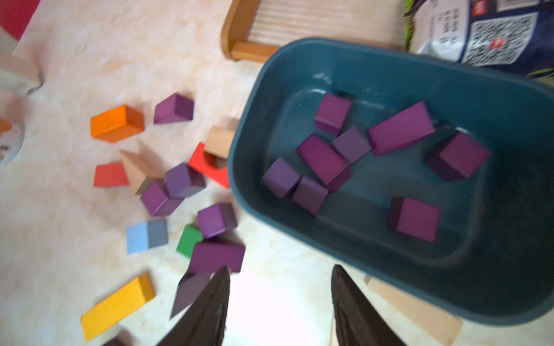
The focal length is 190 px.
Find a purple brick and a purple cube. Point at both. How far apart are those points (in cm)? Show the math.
Purple brick: at (326, 162), depth ≈ 20.2 cm
Purple cube: at (404, 129), depth ≈ 18.2 cm
Difference in the image plane ≈ 7.5 cm
Depth difference = 20.2 − 18.2 = 2.0 cm
Total distance = √(difference in the image plane² + depth difference²) = √(7.5² + 2.0²) = 7.8 cm
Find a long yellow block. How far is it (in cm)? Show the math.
Position in the image: (135, 294)
Opposite edges: (109, 296), (124, 317)
Apparent span = √((124 − 109)² + (317 − 296)²) = 26 px
True span ≈ 2.9 cm
Distance from the camera = focal length × true span / apparent span = 190 × 2.9 / 26 = 21.2 cm
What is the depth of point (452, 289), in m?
0.151
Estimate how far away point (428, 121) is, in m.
0.174
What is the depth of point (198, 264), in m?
0.198
